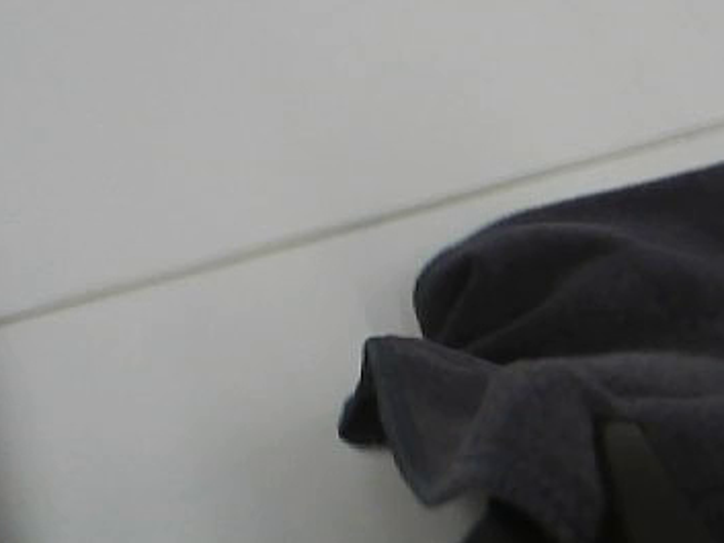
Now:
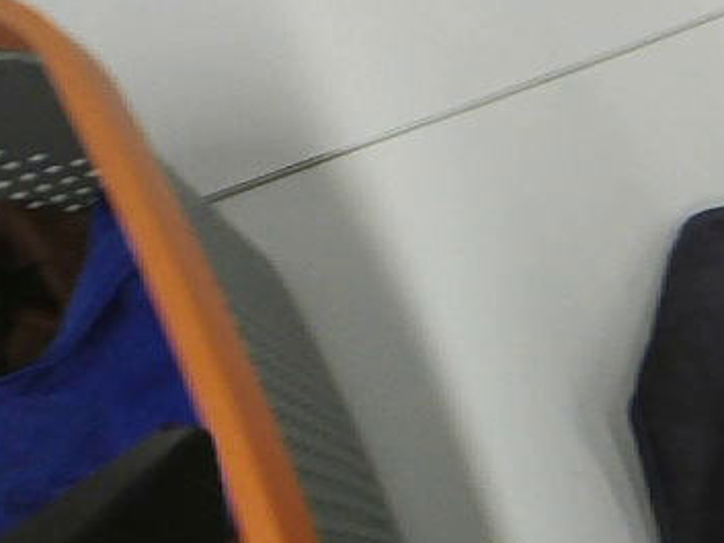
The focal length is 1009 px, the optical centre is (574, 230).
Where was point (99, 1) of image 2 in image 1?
out of view
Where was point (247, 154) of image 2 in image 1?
out of view
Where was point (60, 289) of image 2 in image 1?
out of view
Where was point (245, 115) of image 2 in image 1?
out of view
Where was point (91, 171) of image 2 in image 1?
out of view
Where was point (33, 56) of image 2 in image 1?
out of view
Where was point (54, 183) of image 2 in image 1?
out of view
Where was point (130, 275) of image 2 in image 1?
out of view
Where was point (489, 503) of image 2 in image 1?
out of view
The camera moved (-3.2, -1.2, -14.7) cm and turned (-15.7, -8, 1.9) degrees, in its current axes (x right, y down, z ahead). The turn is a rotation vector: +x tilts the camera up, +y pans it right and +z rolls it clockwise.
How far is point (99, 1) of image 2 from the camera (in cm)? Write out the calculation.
In image 1: out of view, so can't triangulate
Depth by eye: about 54.8 cm
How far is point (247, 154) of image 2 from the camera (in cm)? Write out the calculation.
In image 1: out of view, so can't triangulate
Depth by eye: about 50.7 cm
